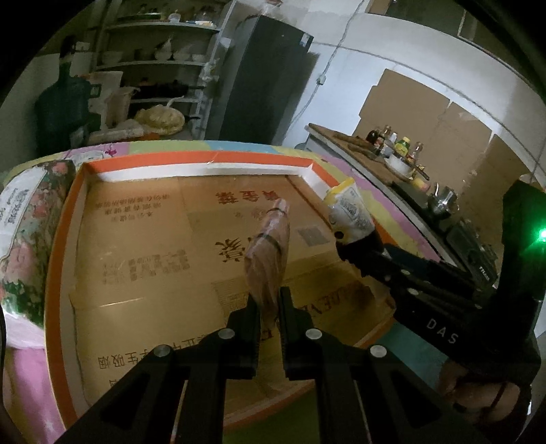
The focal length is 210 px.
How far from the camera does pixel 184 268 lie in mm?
139

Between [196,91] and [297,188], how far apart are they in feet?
6.157

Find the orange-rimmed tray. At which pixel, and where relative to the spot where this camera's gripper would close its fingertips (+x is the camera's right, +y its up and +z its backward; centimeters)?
(191,158), offset (-8.6, 12.2, -7.4)

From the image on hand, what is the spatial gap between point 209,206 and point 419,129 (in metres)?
1.433

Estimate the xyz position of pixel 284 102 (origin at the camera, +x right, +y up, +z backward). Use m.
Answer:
(0.128, 1.317, -1.716)

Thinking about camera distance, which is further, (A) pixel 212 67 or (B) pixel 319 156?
(A) pixel 212 67

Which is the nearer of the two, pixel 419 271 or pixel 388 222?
pixel 419 271

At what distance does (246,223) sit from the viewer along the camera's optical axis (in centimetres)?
19.3

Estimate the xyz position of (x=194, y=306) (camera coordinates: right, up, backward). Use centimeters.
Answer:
(-4.9, -4.4, -12.3)

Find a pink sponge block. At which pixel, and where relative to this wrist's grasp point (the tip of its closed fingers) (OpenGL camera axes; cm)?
(270,253), offset (0.0, 2.8, 3.0)

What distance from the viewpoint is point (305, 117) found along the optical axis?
176.4 centimetres

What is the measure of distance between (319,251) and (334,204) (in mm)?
62

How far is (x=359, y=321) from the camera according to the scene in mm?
156

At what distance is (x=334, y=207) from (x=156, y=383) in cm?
15.2

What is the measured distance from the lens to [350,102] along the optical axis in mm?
1337

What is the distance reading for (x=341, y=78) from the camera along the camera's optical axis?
51.90 inches

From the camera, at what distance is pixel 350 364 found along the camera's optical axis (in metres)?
0.062

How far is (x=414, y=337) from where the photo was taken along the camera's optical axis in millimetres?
159

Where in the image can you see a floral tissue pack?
(27, 225)

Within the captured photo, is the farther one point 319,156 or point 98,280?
point 319,156
